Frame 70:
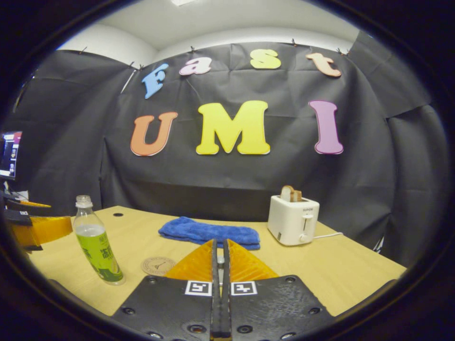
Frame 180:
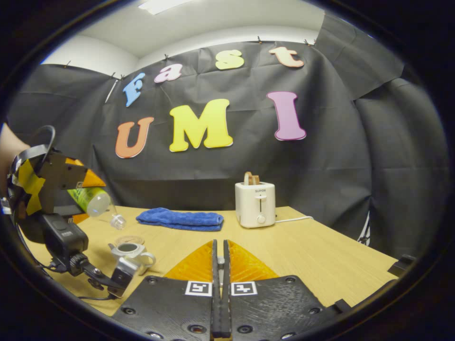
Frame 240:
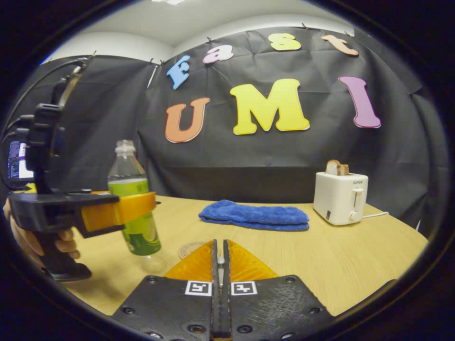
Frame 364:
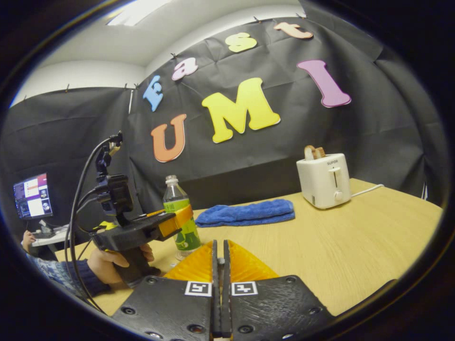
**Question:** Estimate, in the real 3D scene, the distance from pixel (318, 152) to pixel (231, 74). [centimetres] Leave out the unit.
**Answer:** 66.6

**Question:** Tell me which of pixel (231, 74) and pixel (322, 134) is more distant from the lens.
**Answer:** pixel (231, 74)

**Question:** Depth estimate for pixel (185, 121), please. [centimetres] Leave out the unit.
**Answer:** 84.6

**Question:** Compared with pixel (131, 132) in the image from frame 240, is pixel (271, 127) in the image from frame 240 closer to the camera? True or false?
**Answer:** true

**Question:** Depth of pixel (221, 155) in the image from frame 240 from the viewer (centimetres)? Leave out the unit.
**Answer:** 72.9

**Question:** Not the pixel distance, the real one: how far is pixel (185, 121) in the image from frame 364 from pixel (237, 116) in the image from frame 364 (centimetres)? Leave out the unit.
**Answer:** 32.9

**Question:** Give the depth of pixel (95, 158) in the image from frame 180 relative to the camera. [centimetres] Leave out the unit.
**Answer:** 87.5

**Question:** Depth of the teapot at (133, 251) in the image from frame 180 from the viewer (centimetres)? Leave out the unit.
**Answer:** 19.0

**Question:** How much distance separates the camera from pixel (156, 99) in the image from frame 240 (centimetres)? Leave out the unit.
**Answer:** 98.7

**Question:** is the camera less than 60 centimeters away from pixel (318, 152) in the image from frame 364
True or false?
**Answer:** true

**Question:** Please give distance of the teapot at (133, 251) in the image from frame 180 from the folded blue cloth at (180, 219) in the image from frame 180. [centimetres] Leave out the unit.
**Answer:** 31.3

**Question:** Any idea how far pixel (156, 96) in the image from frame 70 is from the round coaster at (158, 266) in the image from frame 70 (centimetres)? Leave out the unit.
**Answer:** 107.9

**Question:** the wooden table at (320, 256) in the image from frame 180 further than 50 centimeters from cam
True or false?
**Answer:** false

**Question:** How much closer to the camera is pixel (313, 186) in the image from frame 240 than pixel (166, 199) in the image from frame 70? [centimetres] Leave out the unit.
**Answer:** 16.1

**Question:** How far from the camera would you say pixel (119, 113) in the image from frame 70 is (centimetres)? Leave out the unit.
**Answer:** 89.9

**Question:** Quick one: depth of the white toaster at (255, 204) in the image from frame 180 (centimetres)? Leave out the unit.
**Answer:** 47.8

